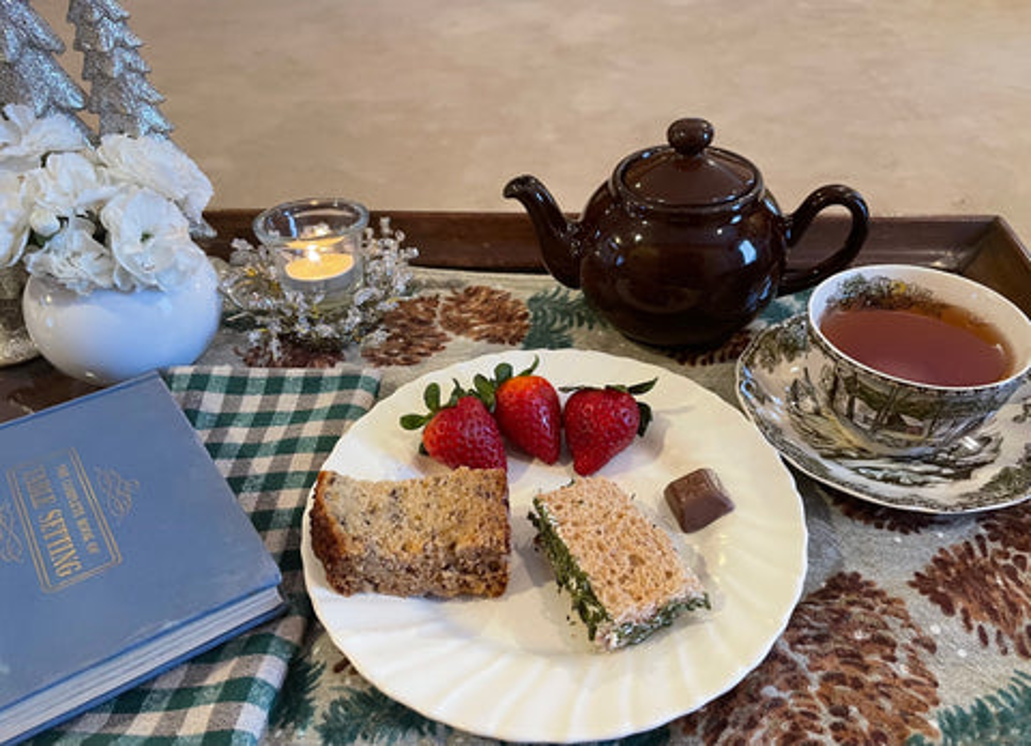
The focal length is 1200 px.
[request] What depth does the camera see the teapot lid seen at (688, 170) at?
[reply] approx. 68.5cm
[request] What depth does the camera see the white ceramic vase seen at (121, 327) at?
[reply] approx. 70.2cm
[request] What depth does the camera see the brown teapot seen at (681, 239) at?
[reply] approx. 68.3cm
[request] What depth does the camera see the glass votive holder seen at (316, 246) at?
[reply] approx. 78.1cm
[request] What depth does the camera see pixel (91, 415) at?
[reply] approx. 66.2cm
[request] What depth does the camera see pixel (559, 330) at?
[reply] approx. 77.6cm
